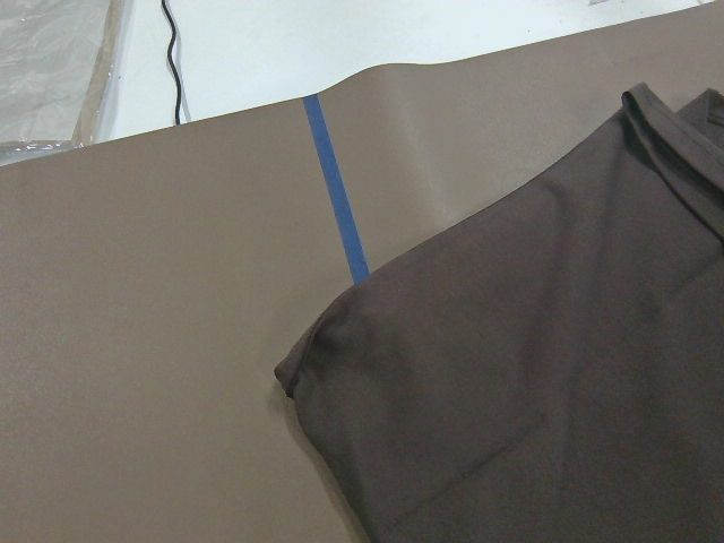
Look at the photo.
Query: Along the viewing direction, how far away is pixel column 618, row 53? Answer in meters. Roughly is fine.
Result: Maybe 0.36 m.
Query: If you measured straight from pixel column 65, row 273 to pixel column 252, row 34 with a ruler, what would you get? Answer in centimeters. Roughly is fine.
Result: Looks like 33 cm.
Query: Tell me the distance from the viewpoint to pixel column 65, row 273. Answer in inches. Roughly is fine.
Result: Around 12 in.
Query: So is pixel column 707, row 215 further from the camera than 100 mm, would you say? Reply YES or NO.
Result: YES
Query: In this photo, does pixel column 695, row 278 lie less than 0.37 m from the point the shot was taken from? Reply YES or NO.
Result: YES
